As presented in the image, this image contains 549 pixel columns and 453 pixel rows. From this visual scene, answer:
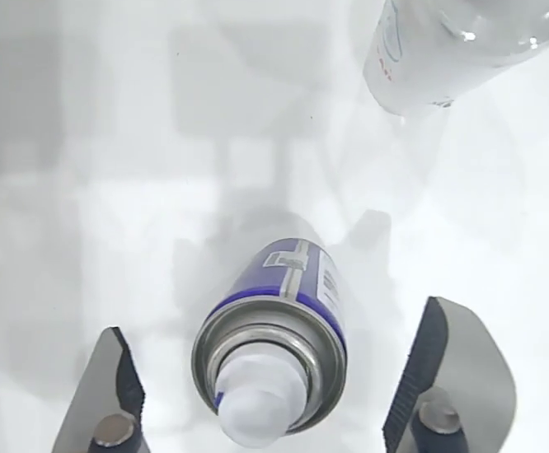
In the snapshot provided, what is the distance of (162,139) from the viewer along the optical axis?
0.190m

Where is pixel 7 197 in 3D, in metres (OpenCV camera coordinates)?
(-0.135, -0.013, 0.207)

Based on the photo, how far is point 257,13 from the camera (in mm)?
175

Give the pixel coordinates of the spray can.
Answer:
(288, 297)

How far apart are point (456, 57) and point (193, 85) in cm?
12.1

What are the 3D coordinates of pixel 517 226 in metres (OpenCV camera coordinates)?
(0.106, 0.001, 0.172)

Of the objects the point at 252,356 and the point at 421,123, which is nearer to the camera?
the point at 252,356

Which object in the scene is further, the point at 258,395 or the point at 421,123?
the point at 421,123

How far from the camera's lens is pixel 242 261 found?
7.63 inches

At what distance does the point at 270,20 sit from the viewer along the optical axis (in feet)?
0.572

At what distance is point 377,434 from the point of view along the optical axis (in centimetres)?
20.1

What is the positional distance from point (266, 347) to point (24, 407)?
0.231 meters

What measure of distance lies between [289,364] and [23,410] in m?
0.238

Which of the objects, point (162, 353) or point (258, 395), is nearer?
point (258, 395)

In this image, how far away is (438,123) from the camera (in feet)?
0.559

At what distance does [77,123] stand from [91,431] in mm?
154

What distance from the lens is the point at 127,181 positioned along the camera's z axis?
0.642 ft

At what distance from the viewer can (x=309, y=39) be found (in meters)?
0.173
